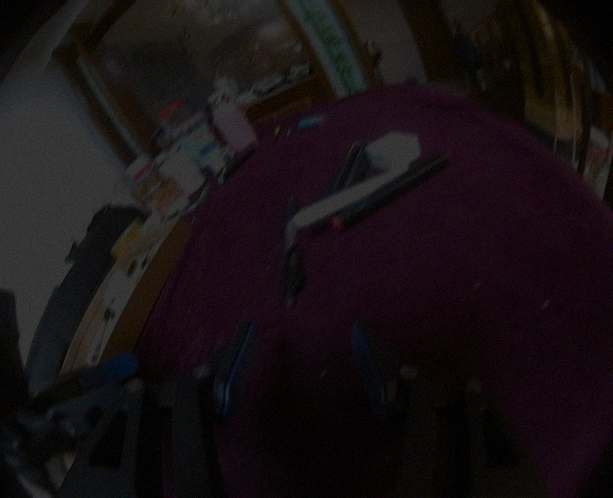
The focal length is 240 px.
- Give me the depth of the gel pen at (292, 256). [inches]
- about 7.4 inches
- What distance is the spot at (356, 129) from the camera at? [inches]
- about 13.8 inches
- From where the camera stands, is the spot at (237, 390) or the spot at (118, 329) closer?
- the spot at (237, 390)
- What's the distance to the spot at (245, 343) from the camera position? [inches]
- about 3.8 inches
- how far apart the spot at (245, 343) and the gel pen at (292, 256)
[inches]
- about 4.0 inches
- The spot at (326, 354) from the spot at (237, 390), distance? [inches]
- about 2.5 inches
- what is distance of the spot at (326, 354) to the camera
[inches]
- about 5.2 inches
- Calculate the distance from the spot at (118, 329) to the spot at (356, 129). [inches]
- about 17.7 inches
